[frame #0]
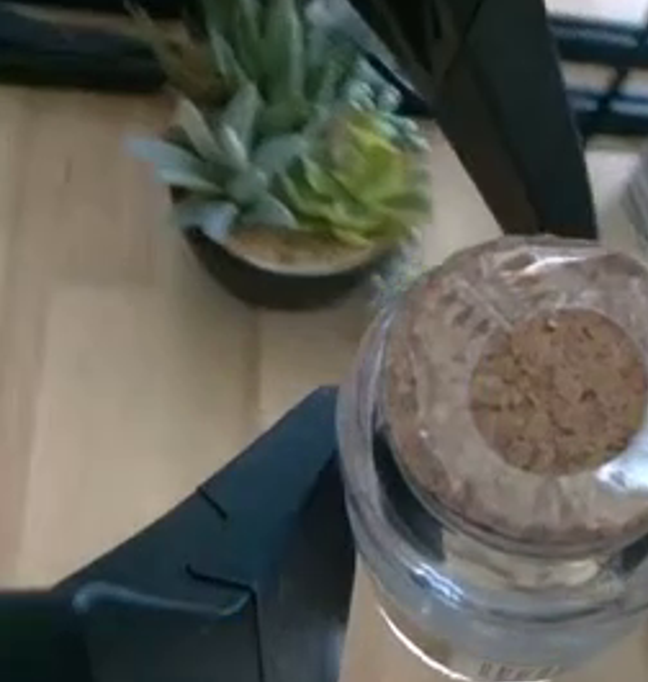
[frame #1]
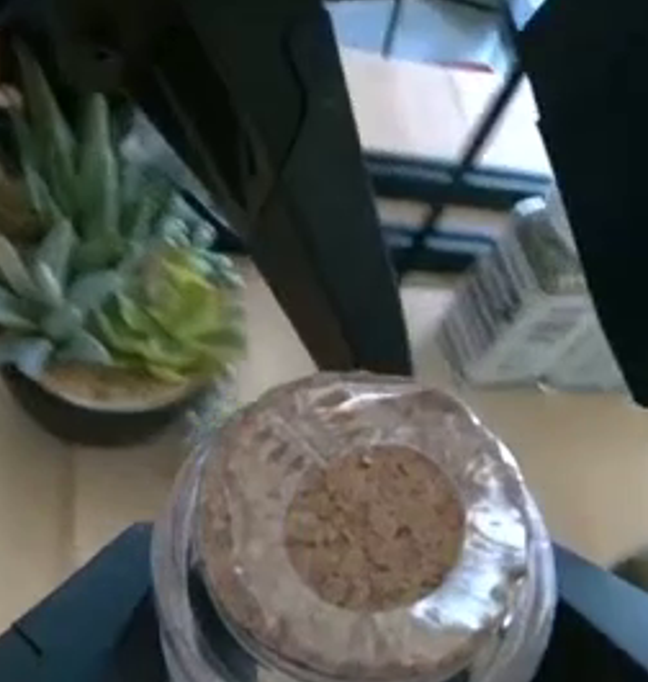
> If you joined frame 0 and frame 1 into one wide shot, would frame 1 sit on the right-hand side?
Yes
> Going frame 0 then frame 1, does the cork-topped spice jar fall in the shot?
Yes
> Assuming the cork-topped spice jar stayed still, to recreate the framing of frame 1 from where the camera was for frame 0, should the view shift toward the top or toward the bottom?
Toward the top
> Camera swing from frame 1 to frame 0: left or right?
Left
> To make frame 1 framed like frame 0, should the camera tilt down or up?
Down
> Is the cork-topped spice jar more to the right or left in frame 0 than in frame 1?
Right
